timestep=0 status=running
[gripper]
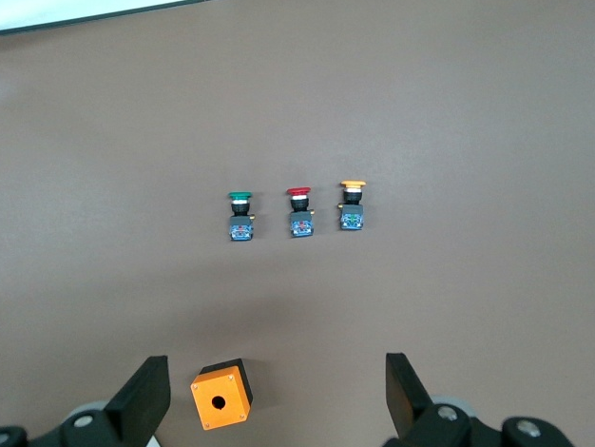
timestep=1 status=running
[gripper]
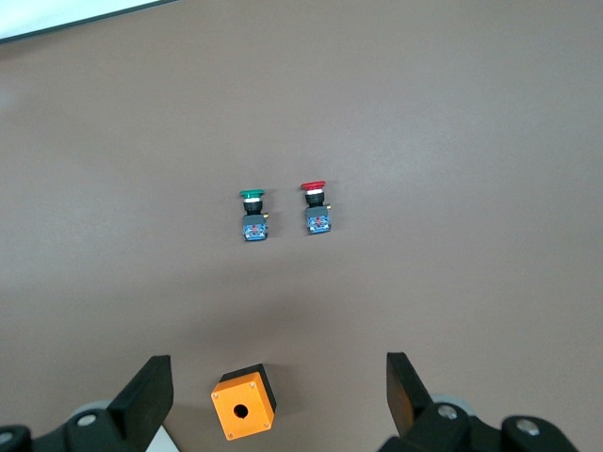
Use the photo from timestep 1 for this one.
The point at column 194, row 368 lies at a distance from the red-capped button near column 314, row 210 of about 33.4 cm.
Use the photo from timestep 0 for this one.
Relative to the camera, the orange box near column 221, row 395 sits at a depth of 57.4 cm.
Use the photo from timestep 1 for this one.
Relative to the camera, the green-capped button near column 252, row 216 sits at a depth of 56.0 cm.
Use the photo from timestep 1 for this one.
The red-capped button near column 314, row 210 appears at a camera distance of 55.1 cm.
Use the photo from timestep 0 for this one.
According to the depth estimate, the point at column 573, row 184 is 58.8 cm from the camera.
